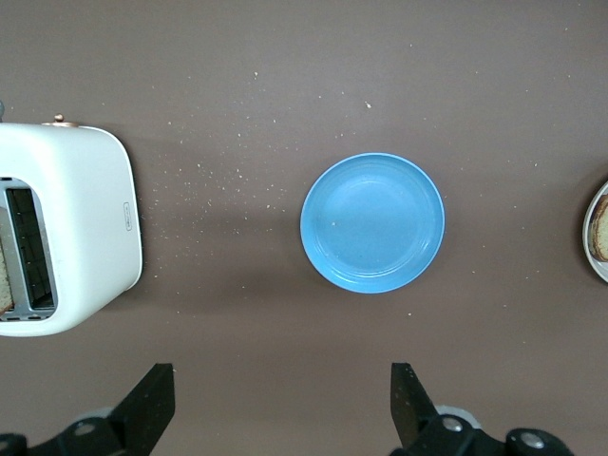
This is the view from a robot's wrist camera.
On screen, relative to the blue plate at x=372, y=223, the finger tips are lower.
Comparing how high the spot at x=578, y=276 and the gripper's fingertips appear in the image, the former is higher.
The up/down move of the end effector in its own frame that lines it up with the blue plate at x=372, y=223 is 4 centimetres up.
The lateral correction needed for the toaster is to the left.
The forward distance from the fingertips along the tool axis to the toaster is 22 centimetres.
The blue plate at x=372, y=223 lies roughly 38 centimetres from the fingertips.
